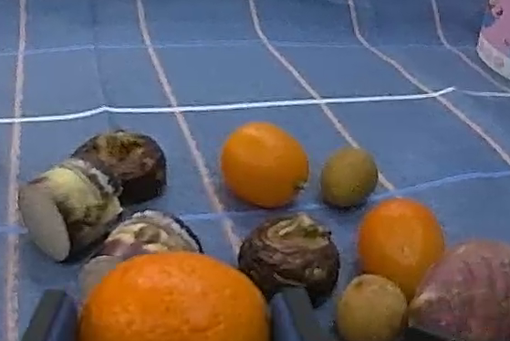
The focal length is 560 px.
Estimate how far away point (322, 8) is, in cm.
43.6
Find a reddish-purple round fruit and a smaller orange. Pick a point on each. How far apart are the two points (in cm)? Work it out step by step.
Reddish-purple round fruit: at (480, 294), depth ≈ 14.7 cm
Smaller orange: at (262, 162), depth ≈ 23.3 cm
Gap across the image ≈ 6.8 cm
Depth gap = 23.3 - 14.7 = 8.6 cm
Straight-line distance = √(gap across the image² + depth gap²) = √(6.8² + 8.6²) = 11.0 cm
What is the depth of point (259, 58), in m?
0.379
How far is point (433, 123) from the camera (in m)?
0.313
